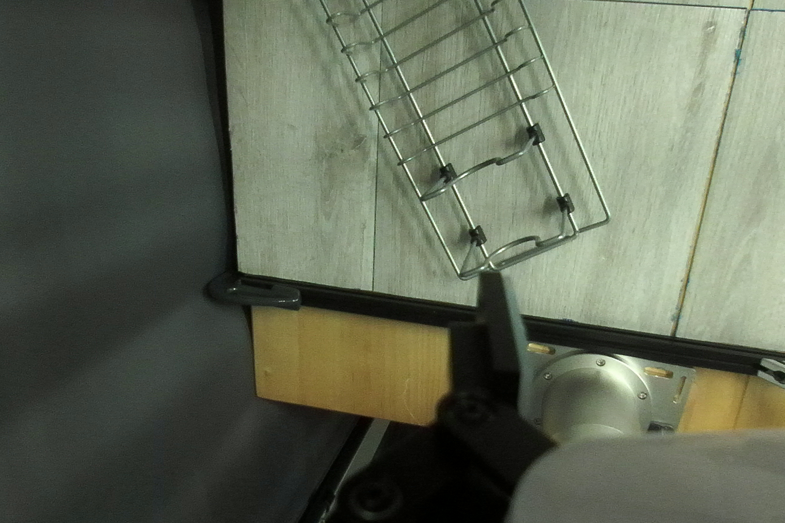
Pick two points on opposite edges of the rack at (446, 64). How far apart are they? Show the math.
True size ≈ 16.5 cm
Edges: (388, 142), (552, 72)
Size in pixels = √((552 − 388)² + (142 − 72)²) = 178 px
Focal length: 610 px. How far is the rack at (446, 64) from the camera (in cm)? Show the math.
Distance = focal length × true size ÷ size in pixels = 610 × 16.5 ÷ 178 = 56.5 cm
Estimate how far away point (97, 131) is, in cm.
48.4
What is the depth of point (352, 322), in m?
0.68
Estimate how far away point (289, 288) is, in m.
0.66
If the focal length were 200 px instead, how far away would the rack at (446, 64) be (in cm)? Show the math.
Distance = focal length × true size ÷ size in pixels = 200 × 16.5 ÷ 178 = 18.5 cm
